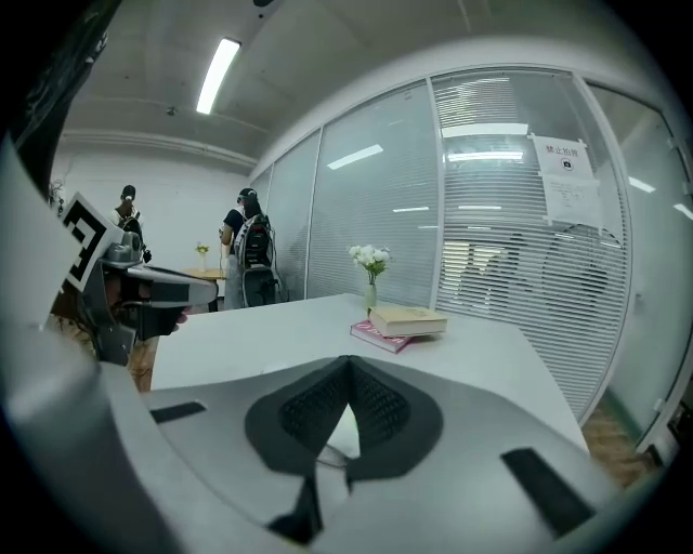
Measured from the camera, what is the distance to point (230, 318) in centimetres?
49.8

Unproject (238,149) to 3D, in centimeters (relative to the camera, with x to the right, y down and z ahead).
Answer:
(-225.5, -260.3, 245.3)

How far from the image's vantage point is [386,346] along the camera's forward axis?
0.411 meters

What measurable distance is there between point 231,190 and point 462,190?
12.736ft

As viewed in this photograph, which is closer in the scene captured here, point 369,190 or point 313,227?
point 369,190

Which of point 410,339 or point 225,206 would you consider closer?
point 410,339

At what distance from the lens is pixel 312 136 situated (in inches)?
59.36

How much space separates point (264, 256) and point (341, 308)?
3.288 ft

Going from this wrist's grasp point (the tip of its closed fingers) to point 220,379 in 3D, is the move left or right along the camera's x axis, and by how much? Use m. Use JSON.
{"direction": "left", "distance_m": 0.231}

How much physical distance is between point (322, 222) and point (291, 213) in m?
0.569

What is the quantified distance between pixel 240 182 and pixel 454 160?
386.1cm

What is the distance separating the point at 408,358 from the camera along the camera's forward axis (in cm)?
36.8

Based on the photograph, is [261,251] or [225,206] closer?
[261,251]

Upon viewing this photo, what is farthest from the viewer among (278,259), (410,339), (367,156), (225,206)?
(225,206)

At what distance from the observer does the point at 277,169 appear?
2019mm

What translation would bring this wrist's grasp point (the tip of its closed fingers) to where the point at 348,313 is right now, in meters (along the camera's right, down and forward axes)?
(0.002, 0.106, 0.595)

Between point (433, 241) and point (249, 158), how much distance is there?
371.2 centimetres

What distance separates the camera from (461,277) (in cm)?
72.0

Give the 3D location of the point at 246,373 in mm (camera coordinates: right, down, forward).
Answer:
(-201, 189, 261)

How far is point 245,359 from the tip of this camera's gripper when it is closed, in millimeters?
323

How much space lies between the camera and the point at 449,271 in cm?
75.6

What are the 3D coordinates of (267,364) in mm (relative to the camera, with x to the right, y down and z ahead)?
(-173, 186, 304)

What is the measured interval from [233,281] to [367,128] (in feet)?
5.736

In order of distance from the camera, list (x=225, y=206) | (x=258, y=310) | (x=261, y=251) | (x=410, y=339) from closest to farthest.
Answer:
(x=410, y=339)
(x=258, y=310)
(x=261, y=251)
(x=225, y=206)

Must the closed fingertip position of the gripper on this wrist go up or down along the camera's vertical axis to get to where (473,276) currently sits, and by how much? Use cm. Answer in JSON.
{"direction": "up", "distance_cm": 5.6}

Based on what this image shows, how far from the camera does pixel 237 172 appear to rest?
274.5 cm

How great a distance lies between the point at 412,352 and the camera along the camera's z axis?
39.9cm
